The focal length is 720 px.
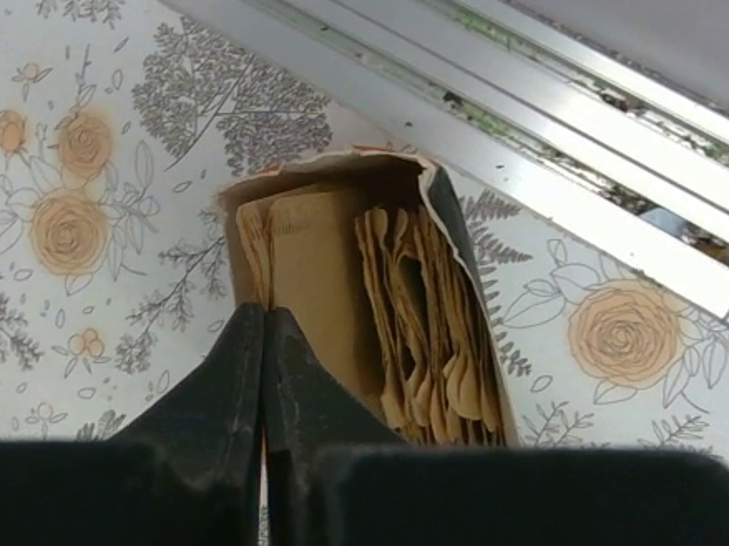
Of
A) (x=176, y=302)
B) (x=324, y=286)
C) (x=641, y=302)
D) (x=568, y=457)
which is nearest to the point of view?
(x=568, y=457)

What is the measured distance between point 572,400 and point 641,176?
0.310 ft

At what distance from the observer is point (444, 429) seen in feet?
0.558

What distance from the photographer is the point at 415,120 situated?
0.985 feet

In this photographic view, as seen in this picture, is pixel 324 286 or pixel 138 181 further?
pixel 138 181

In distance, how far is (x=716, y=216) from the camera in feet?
0.992

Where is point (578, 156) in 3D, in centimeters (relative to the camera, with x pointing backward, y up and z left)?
(-30.6, 4.8, -8.6)

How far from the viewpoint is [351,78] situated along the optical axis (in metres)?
0.302

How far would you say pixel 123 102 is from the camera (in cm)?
30.4

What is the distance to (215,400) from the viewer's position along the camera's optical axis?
9.2cm

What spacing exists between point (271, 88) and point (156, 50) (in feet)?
0.180

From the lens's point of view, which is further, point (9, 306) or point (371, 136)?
point (9, 306)

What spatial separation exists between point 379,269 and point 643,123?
207 mm

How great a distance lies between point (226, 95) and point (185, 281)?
0.082 m

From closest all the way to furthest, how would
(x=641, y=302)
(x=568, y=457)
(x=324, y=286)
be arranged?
(x=568, y=457) → (x=324, y=286) → (x=641, y=302)

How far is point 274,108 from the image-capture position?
0.973ft

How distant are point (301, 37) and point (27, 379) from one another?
7.93 inches

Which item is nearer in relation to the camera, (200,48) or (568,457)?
(568,457)

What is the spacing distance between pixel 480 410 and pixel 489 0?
225 mm

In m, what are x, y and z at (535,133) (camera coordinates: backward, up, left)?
(-0.306, 0.058, -0.070)

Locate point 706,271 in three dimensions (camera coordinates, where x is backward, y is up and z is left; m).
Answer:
(-0.302, 0.001, -0.133)

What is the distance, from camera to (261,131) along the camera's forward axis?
0.298 metres

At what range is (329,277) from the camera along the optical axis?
167mm
